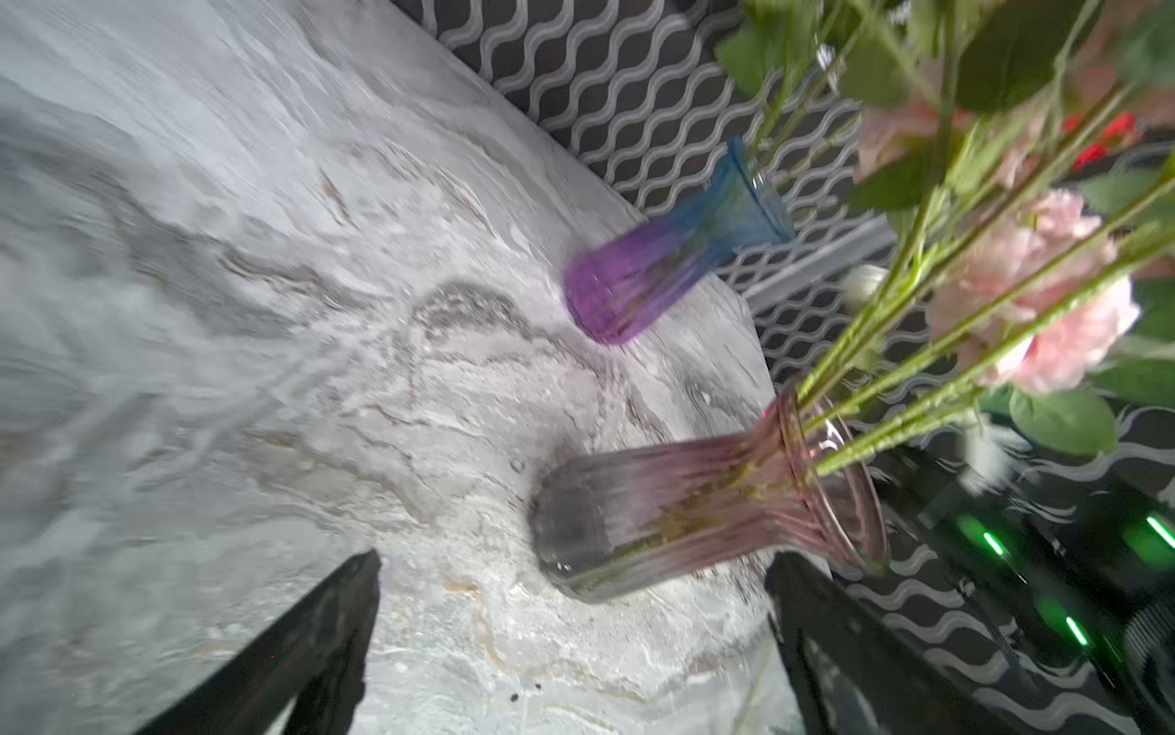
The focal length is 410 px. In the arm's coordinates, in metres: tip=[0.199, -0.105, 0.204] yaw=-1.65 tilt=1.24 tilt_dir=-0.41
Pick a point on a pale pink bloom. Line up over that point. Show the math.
Pale pink bloom: at (1046, 365)
Spot straight below the gripper: (319, 629)
Gap right in the picture ≈ 0.187 m
Gap up in the picture ≈ 0.087 m
Picture right, in the arm's axes = (cos(yaw), sin(yaw)) = (cos(-1.65), sin(-1.65)) = (-0.079, -0.997)
Picture up, in the arm's axes = (-sin(yaw), cos(yaw)) = (0.997, -0.079)
Move = gap right × picture right + gap up × picture up = 0.187 × (-0.079, -0.997) + 0.087 × (0.997, -0.079) = (0.072, -0.193) m
Target = tip + move = (0.199, -0.105) + (0.072, -0.193) = (0.271, -0.298) m
Distance to move = √(0.072² + (-0.193)²) = 0.206 m
Lined up already (within 0.02 m)? 0.206 ≥ 0.02, so no
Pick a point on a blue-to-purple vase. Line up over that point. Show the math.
Blue-to-purple vase: at (626, 282)
Spot straight below the gripper: (319, 629)
Gap right in the picture ≈ 0.177 m
Gap up in the picture ≈ 0.296 m
Picture right, in the arm's axes = (cos(yaw), sin(yaw)) = (cos(-1.65), sin(-1.65)) = (-0.079, -0.997)
Picture up, in the arm's axes = (-sin(yaw), cos(yaw)) = (0.997, -0.079)
Move = gap right × picture right + gap up × picture up = 0.177 × (-0.079, -0.997) + 0.296 × (0.997, -0.079) = (0.281, -0.200) m
Target = tip + move = (0.199, -0.105) + (0.281, -0.200) = (0.480, -0.305) m
Distance to move = √(0.281² + (-0.200)²) = 0.345 m
Lined up already (within 0.02 m)? 0.345 ≥ 0.02, so no
